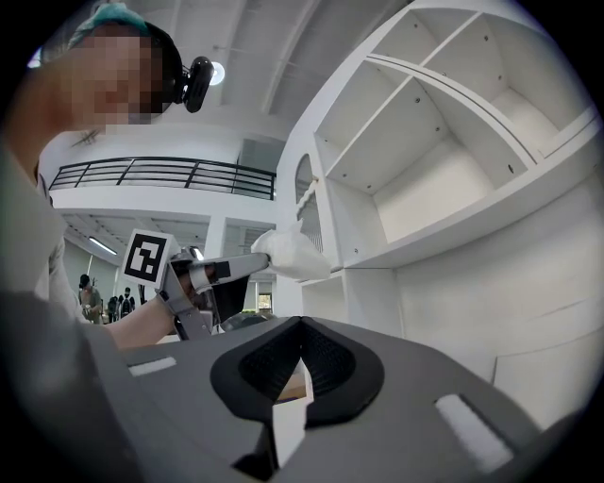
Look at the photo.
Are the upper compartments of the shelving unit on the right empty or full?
They look empty.
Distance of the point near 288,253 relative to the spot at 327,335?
13.2 cm
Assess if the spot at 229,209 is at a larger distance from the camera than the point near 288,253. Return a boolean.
true
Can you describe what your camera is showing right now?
A person wearing a head-mounted device holds a gripper tool with a white item in its jaws, next to a white shelving unit in a large indoor space with a railed balcony.
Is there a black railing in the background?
Yes, a black railing runs along the upper level in the background.
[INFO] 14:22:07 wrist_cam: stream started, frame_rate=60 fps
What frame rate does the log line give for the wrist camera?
60 fps
